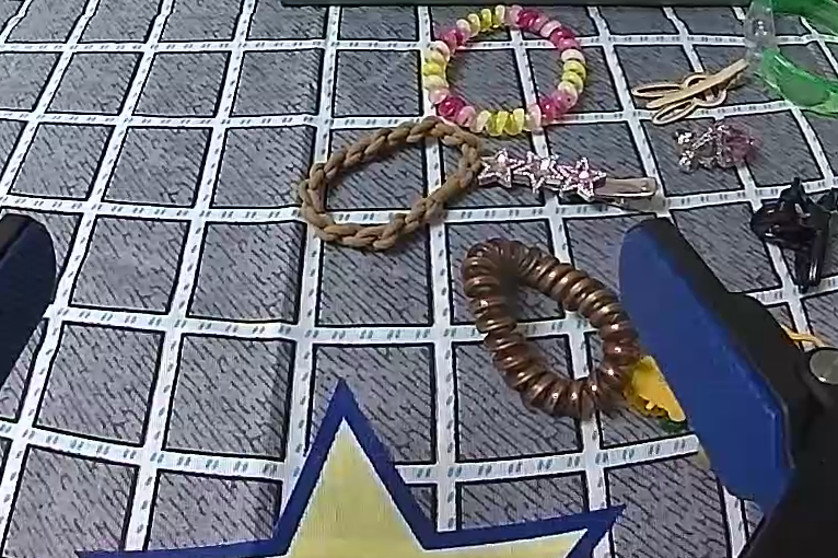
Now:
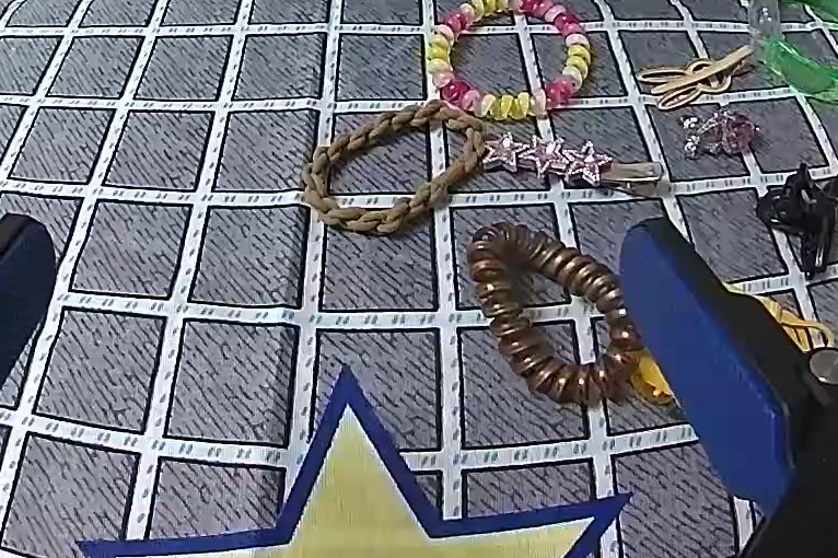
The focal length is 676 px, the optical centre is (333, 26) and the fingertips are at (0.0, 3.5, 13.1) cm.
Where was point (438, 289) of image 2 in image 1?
[433, 304]
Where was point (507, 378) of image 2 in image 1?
[501, 391]
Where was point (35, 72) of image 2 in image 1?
[34, 88]
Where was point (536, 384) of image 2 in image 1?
[530, 398]
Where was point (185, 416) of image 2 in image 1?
[183, 429]
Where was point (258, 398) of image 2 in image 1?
[255, 412]
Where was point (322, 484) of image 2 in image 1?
[318, 495]
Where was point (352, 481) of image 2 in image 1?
[348, 493]
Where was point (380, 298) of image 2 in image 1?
[375, 312]
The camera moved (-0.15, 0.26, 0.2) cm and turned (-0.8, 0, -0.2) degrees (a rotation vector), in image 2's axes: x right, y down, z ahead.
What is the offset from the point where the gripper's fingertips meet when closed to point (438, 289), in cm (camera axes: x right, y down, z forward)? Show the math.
Match in image 1: (433, 304)
Lens distortion: too large to triangulate
Depth ≈ 18.5 cm
Right of the camera ≈ 3.1 cm
Down from the camera ≈ 7.7 cm
From the fingertips = (right, down, depth) - fingertips = (3.1, 7.7, 18.5) - (0.0, 3.5, 13.1) = (3.1, 4.2, 5.4) cm
If I closed now, would that point be between the fingertips? no
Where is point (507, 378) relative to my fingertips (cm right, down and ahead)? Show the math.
Match in image 1: (501, 391)
Lens distortion: too large to triangulate
Depth ≈ 16.1 cm
Right of the camera ≈ 4.7 cm
Down from the camera ≈ 9.5 cm
From the fingertips = (right, down, depth) - fingertips = (4.7, 9.5, 16.1) - (0.0, 3.5, 13.1) = (4.7, 6.0, 3.0) cm
If I closed now, would that point be between the fingertips? no
